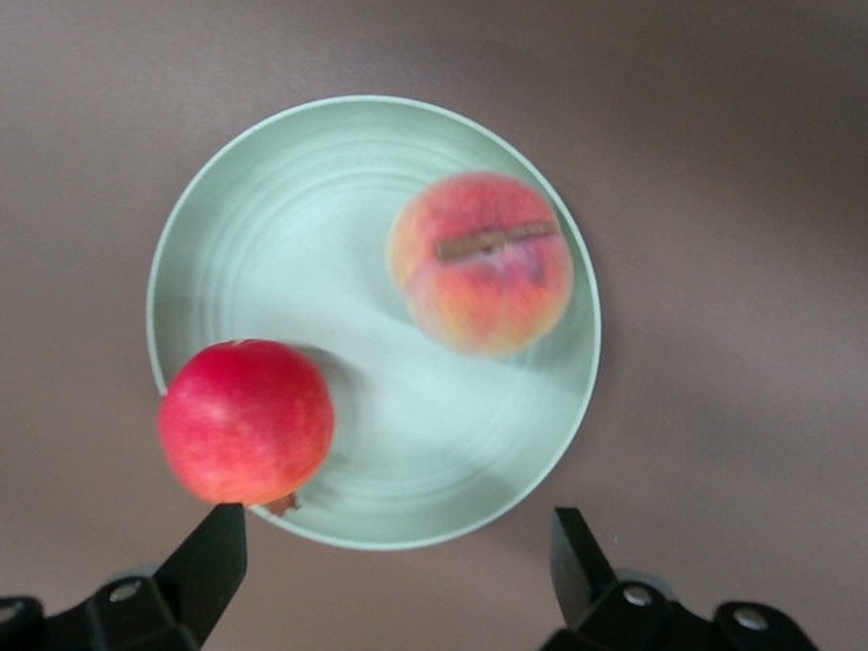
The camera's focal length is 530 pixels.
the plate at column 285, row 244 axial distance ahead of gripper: 13.0 centimeters
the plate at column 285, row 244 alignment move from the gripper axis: left by 6.9 centimeters and up by 9.0 centimeters
